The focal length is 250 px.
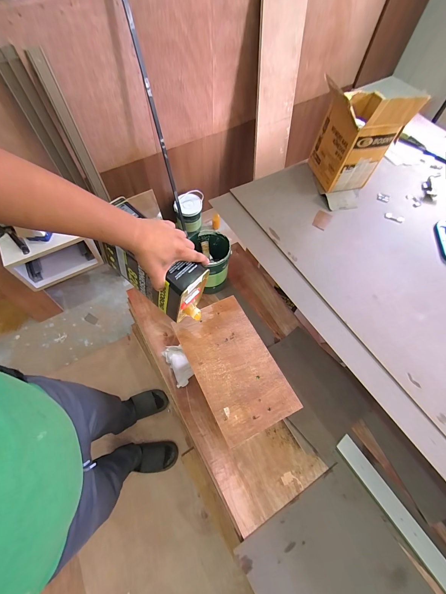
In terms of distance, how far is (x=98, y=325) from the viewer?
1354 millimetres

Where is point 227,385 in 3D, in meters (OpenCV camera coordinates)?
(0.008, 0.226, 0.593)

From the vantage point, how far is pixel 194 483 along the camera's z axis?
984 mm

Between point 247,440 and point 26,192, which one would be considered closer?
point 26,192

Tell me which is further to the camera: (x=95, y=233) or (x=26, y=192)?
(x=95, y=233)

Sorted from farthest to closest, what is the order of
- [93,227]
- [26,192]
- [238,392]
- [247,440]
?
[247,440]
[238,392]
[93,227]
[26,192]

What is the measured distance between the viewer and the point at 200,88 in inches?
49.09

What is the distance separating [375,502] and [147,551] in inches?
34.01

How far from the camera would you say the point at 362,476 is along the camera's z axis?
762mm

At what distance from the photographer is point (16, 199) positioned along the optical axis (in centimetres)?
30.8

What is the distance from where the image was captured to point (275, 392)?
0.59 m

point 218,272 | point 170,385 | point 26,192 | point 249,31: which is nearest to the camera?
point 26,192

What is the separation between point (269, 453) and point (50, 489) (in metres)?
0.73

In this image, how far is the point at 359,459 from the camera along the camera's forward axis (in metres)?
0.80

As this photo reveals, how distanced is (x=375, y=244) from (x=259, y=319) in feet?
1.61

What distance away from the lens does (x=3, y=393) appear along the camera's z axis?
0.812ft

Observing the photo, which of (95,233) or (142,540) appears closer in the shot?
(95,233)

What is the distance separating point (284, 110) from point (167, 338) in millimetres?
1317

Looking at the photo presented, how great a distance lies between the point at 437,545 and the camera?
69.1cm

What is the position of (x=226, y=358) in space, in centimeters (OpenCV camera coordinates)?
(0.7, 16.4, 62.6)

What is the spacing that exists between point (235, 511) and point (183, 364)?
0.50 metres

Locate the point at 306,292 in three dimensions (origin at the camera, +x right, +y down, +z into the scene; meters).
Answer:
(0.273, -0.007, 0.847)

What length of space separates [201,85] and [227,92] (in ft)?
0.46
